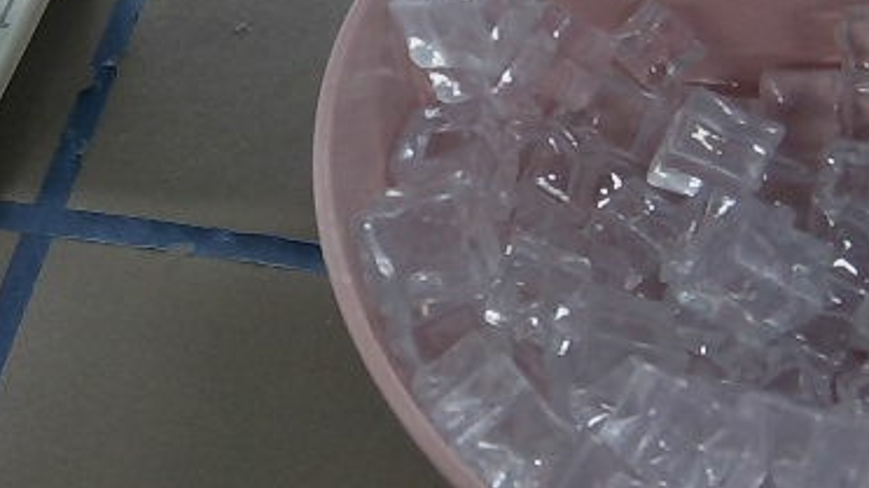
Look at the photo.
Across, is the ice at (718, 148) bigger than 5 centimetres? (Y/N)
N
